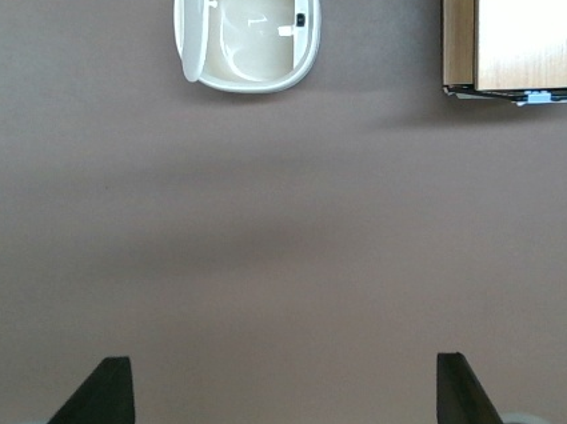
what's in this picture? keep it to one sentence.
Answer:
an open whitish plastic container and the corner of a wood-look piece sit at the top of a plain brownish-grey surface, with two dark gripper fingers poking in at the bottom.
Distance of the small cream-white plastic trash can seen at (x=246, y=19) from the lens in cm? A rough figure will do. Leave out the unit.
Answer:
58
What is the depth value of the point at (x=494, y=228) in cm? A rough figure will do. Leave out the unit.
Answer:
61
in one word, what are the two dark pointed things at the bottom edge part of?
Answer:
gripper
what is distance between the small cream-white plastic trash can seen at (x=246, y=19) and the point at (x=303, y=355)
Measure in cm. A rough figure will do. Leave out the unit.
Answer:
43
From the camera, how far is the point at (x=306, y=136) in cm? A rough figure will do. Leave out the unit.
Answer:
61
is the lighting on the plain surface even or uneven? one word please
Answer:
uneven
